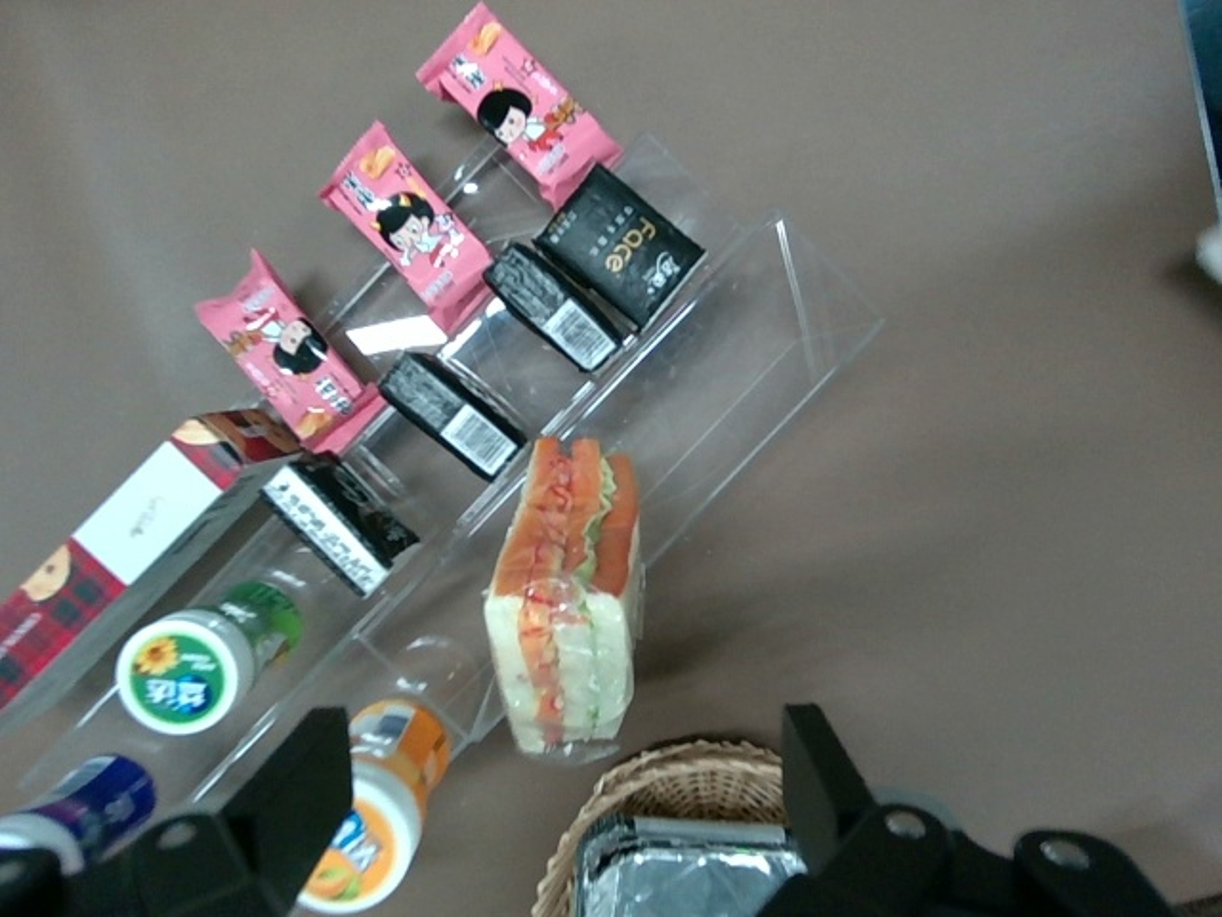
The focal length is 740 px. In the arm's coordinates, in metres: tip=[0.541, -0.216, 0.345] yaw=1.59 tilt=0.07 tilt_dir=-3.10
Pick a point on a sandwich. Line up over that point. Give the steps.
Sandwich: at (564, 602)
Spot straight below the gripper: (592, 600)
Gap right in the picture ≈ -0.010 m
Gap up in the picture ≈ -0.001 m
Picture right, in the arm's axes = (cos(yaw), sin(yaw)) = (cos(1.59), sin(1.59)) = (-0.019, 1.000)
Picture up, in the arm's axes = (-sin(yaw), cos(yaw)) = (-1.000, -0.019)
Move = gap right · picture right + gap up · picture up = -0.010 · (-0.019, 1.000) + (-0.001) · (-1.000, -0.019) = (0.001, -0.010) m
New position = tip + move = (0.541, -0.216) + (0.001, -0.010) = (0.542, -0.226) m
Distance to move = √(0.001² + (-0.010)²) = 0.010 m
Lined up before moving (within 0.02 m)? 0.010 < 0.02, so yes
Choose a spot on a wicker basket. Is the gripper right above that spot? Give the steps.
Wicker basket: at (669, 784)
Spot straight below the gripper: (592, 600)
Gap right in the picture ≈ 0.036 m
Gap up in the picture ≈ -0.171 m
Picture right, in the arm's axes = (cos(yaw), sin(yaw)) = (cos(1.59), sin(1.59)) = (-0.019, 1.000)
Picture up, in the arm's axes = (-sin(yaw), cos(yaw)) = (-1.000, -0.019)
Move = gap right · picture right + gap up · picture up = 0.036 · (-0.019, 1.000) + (-0.171) · (-1.000, -0.019) = (0.170, 0.039) m
New position = tip + move = (0.541, -0.216) + (0.170, 0.039) = (0.711, -0.177) m
Distance to move = √(0.170² + 0.039²) = 0.174 m
Lined up (within 0.02 m)? 0.174 ≥ 0.02, so no
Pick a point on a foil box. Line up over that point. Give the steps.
Foil box: at (669, 881)
Spot straight below the gripper: (592, 600)
Gap right in the picture ≈ 0.033 m
Gap up in the picture ≈ -0.212 m
Picture right, in the arm's axes = (cos(yaw), sin(yaw)) = (cos(1.59), sin(1.59)) = (-0.019, 1.000)
Picture up, in the arm's axes = (-sin(yaw), cos(yaw)) = (-1.000, -0.019)
Move = gap right · picture right + gap up · picture up = 0.033 · (-0.019, 1.000) + (-0.212) · (-1.000, -0.019) = (0.211, 0.037) m
New position = tip + move = (0.541, -0.216) + (0.211, 0.037) = (0.752, -0.179) m
Distance to move = √(0.211² + 0.037²) = 0.214 m
Lined up before moving (within 0.02 m)? 0.214 ≥ 0.02, so no
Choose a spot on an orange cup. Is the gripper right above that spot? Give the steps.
Orange cup: at (373, 812)
Spot straight below the gripper: (592, 600)
Gap right in the picture ≈ -0.086 m
Gap up in the picture ≈ -0.086 m
Picture right, in the arm's axes = (cos(yaw), sin(yaw)) = (cos(1.59), sin(1.59)) = (-0.019, 1.000)
Picture up, in the arm's axes = (-sin(yaw), cos(yaw)) = (-1.000, -0.019)
Move = gap right · picture right + gap up · picture up = -0.086 · (-0.019, 1.000) + (-0.086) · (-1.000, -0.019) = (0.088, -0.084) m
New position = tip + move = (0.541, -0.216) + (0.088, -0.084) = (0.629, -0.300) m
Distance to move = √(0.088² + (-0.084)²) = 0.122 m
Lined up (within 0.02 m)? 0.122 ≥ 0.02, so no
